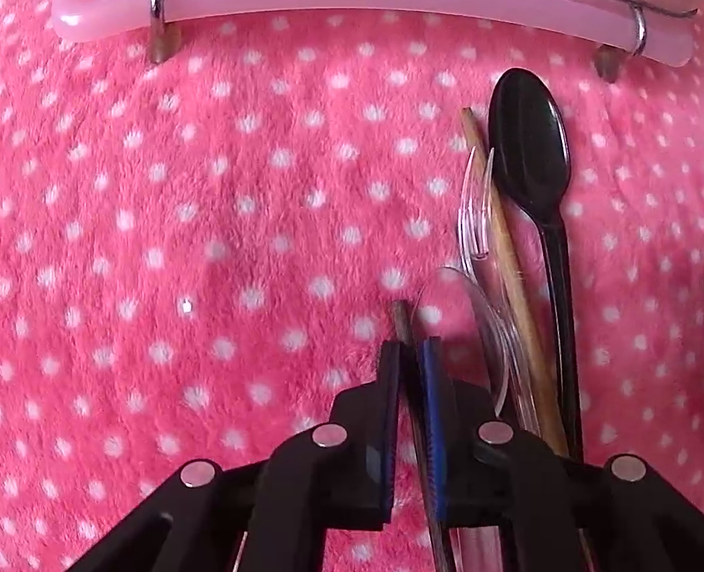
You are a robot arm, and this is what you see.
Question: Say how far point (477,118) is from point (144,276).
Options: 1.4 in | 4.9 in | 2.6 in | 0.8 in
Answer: 4.9 in

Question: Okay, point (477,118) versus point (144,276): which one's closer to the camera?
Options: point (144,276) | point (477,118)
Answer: point (144,276)

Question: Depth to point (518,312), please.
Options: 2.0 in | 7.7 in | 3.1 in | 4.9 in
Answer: 4.9 in

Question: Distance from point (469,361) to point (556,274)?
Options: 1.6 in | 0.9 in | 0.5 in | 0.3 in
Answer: 1.6 in

